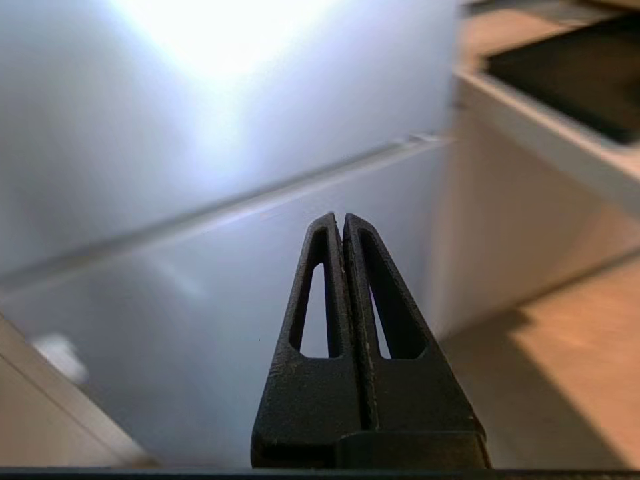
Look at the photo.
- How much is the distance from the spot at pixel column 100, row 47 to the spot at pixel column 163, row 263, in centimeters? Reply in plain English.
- The estimated distance from the spot at pixel column 163, row 263 to the spot at pixel column 100, row 47 is 26.6 cm.
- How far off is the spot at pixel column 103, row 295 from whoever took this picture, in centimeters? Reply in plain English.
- The camera is separated from the spot at pixel column 103, row 295 by 53.4 cm.
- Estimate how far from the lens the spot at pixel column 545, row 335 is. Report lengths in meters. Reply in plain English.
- The spot at pixel column 545, row 335 lies at roughly 1.244 m from the camera.
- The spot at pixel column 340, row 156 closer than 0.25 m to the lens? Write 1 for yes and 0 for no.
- 0
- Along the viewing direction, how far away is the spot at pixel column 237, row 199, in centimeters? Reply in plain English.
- The distance from the camera to the spot at pixel column 237, row 199 is 53.5 cm.
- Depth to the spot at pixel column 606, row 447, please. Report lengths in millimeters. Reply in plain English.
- The distance between the lens and the spot at pixel column 606, row 447 is 1019 mm.
